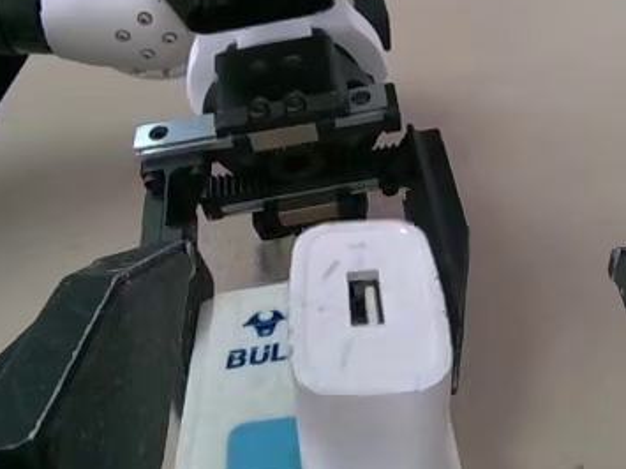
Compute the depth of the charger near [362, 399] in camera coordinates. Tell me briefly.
Roughly 114 mm.

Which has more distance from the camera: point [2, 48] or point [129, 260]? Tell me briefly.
Point [2, 48] is the more distant one.

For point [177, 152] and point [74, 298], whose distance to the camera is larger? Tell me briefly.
point [177, 152]

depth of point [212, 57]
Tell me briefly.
Somewhere near 206 mm.

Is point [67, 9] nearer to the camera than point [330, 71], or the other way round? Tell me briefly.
The nearer one is point [330, 71].

